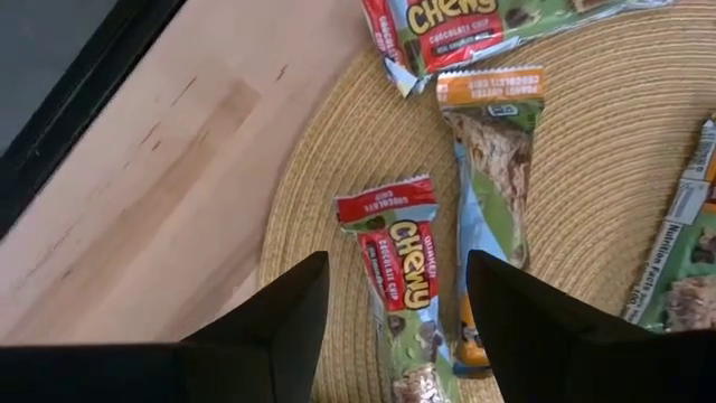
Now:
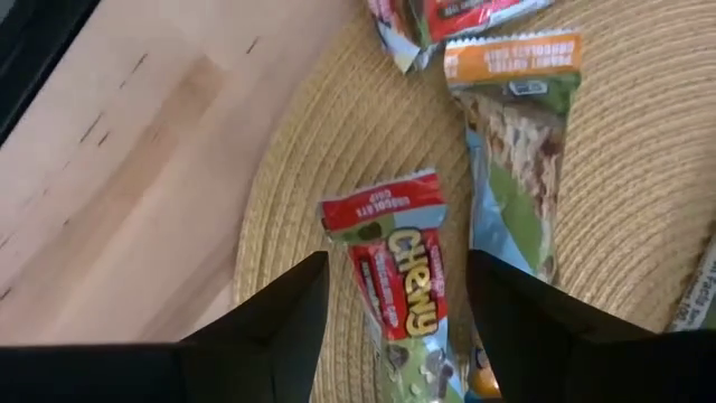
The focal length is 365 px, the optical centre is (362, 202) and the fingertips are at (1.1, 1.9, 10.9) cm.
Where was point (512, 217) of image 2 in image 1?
[490, 213]
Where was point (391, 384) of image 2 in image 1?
[390, 348]
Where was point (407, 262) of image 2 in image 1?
[405, 247]
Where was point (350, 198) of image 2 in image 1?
[359, 197]
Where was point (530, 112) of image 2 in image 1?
[504, 129]
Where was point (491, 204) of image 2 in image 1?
[473, 202]
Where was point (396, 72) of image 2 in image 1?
[398, 96]
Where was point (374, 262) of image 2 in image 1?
[378, 247]
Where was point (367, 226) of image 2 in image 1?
[373, 219]
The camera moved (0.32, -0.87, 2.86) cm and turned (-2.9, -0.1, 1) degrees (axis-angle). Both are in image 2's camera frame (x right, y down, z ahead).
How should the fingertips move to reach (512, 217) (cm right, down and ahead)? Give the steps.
Match in image 1: (490, 213)
Lens distortion: small
With the camera's turn undone = (490, 213) rotated by (2.9, 0.1, -1) degrees = (491, 192)
Disparity in y = 192 - 217 = -25 px
Pixels from centre = 192 - 202 = -10 px
Depth = (focal length · move down - pixels from centre · move ahead) / disparity = (365 · (-0.87) - (-10) · 2.86) / (-25) = (-317.55 - (-28.6)) / (-25) = -288.95 / (-25) = 11.6 cm
Right of the camera = (x - centre x) · depth / focal length = (512 - 362) · 11.6 / 365 = 4.8 cm
Down from the camera = (y - centre y) · depth / focal length = (217 - 202) · 11.6 / 365 = 0.5 cm
Offset = (right, down, depth) - fingertips = (4.8, 0.5, 11.6) - (1.1, 1.9, 10.9) = (3.7, -1.4, 0.7) cm
If I closed now, would that point be between the fingertips? maybe
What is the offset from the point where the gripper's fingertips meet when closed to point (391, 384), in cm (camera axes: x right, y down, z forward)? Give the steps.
Match in image 1: (390, 348)
Lens distortion: small
With the camera's turn undone = (390, 348) rotated by (2.9, 0.1, -1) degrees = (392, 326)
Disparity in y = 326 - 384 = -58 px
Pixels from centre = 326 - 202 = 124 px
Depth = (focal length · move down - pixels from centre · move ahead) / disparity = (365 · (-0.87) - 124 · 2.86) / (-58) = (-317.55 - 354.64) / (-58) = -672.19 / (-58) = 11.6 cm
Right of the camera = (x - centre x) · depth / focal length = (391 - 362) · 11.6 / 365 = 0.9 cm
Down from the camera = (y - centre y) · depth / focal length = (384 - 202) · 11.6 / 365 = 5.8 cm
Offset = (right, down, depth) - fingertips = (0.9, 5.8, 11.6) - (1.1, 1.9, 10.9) = (-0.2, 3.9, 0.7) cm
If I closed now, would that point be between the fingertips? no
